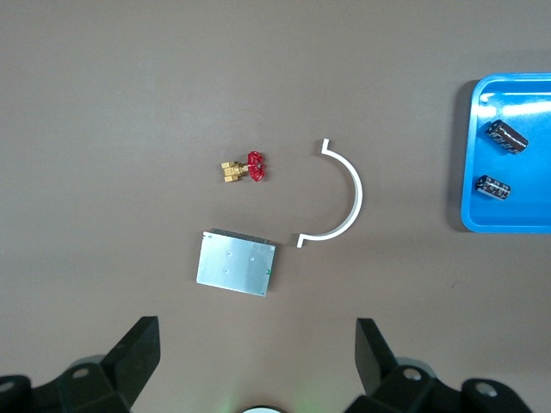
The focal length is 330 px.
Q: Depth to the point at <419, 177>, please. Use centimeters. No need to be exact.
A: 59
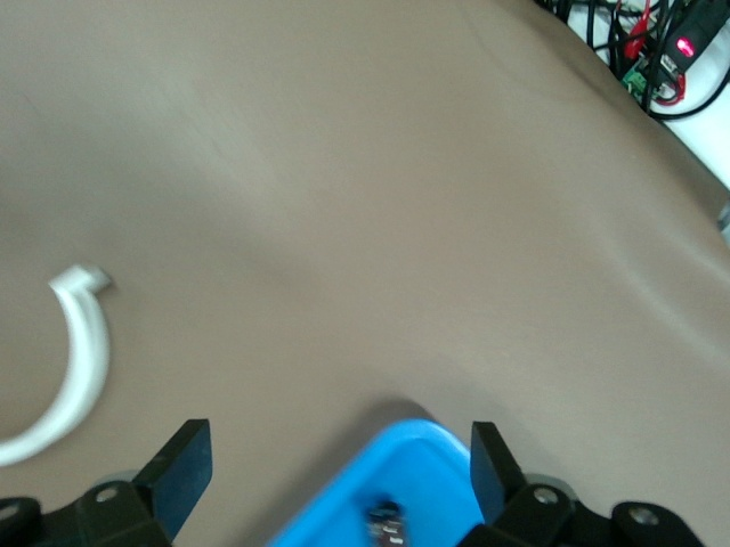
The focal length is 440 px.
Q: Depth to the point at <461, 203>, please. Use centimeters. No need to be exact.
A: 36
